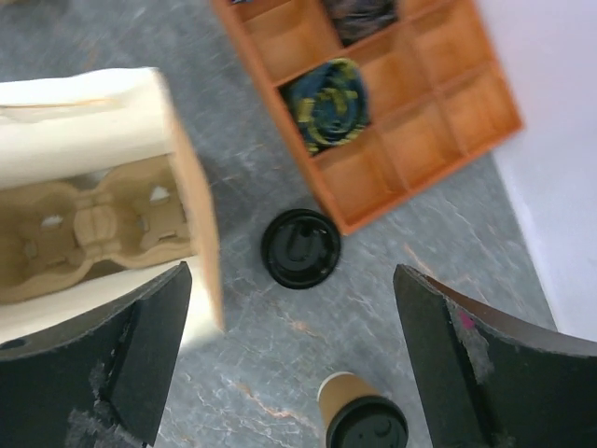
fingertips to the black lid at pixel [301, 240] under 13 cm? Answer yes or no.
No
